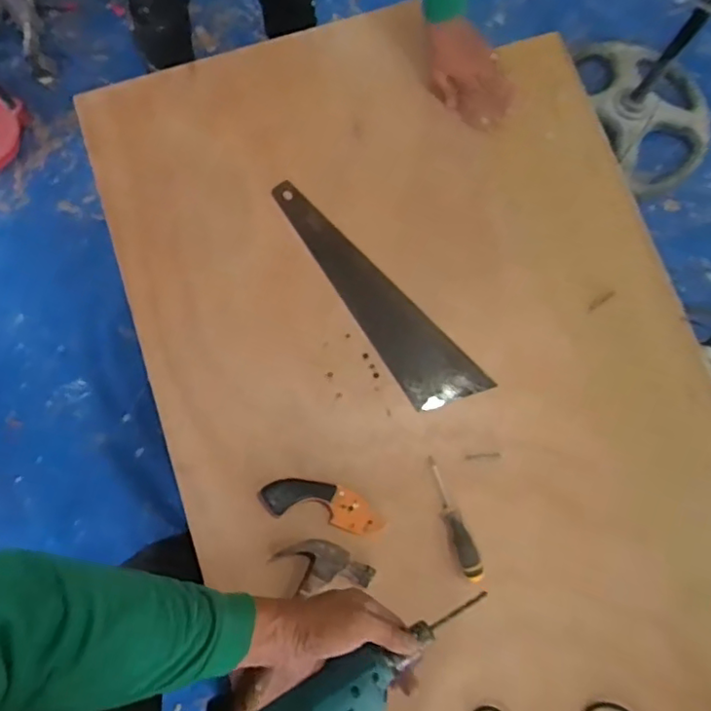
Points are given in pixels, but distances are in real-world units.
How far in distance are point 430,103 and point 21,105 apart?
124.5 centimetres

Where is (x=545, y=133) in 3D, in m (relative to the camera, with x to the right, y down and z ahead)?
(0.289, -0.338, 0.930)

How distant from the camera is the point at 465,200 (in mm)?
964

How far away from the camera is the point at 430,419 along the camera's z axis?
851 millimetres

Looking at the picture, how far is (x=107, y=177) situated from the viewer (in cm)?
89.0

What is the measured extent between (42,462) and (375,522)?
102.4cm

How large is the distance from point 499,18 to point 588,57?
1.033 ft

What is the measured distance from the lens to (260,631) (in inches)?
19.81

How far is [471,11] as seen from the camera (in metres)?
1.88

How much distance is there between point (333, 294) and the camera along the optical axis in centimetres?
87.3

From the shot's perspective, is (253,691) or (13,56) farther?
(13,56)

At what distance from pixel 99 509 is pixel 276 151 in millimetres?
990

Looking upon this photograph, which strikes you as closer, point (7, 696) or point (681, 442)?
point (7, 696)

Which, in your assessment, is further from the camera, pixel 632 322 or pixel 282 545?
pixel 632 322

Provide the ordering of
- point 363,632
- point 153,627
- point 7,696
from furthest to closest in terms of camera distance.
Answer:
point 363,632, point 153,627, point 7,696

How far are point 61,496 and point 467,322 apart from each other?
3.601ft

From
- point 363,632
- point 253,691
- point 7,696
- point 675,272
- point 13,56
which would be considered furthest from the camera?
point 13,56

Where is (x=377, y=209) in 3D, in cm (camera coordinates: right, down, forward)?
(3.4, -23.5, 96.9)

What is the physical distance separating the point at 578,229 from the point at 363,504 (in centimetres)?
50.3

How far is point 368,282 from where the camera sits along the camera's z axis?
0.90 m

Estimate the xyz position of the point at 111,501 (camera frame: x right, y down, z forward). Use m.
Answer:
(-0.602, 0.359, 1.437)

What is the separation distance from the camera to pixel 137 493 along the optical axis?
1452 millimetres

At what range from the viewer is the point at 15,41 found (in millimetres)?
1637
